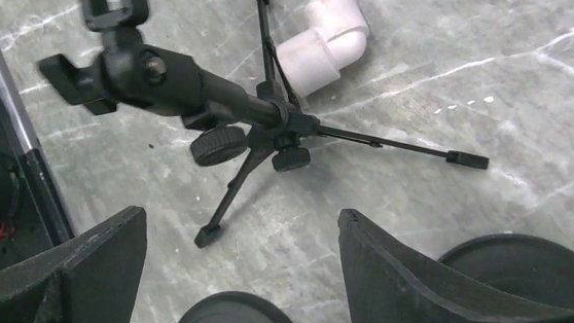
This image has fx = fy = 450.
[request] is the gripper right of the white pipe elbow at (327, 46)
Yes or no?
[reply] no
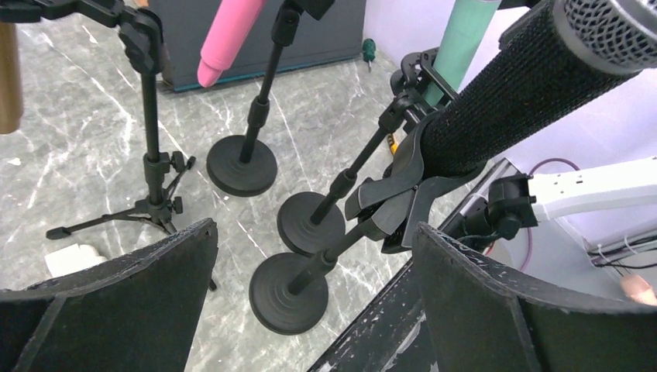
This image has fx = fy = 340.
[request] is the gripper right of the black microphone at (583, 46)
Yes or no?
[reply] no
